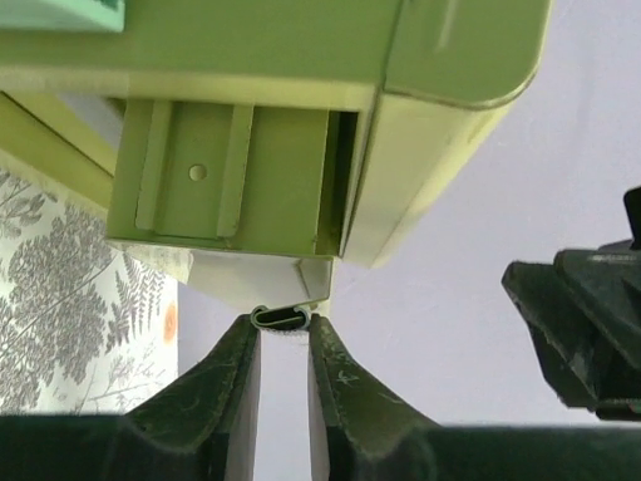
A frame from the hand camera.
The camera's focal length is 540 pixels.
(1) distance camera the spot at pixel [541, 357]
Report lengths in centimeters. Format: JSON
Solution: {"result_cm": 25.7}
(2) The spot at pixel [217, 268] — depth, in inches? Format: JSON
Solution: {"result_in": 5.8}
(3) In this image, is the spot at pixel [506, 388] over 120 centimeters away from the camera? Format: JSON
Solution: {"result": false}
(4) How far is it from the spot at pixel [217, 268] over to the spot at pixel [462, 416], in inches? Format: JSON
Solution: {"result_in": 18.9}
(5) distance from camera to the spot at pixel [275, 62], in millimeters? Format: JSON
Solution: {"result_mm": 118}
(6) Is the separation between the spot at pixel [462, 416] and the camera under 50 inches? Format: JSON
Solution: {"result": true}
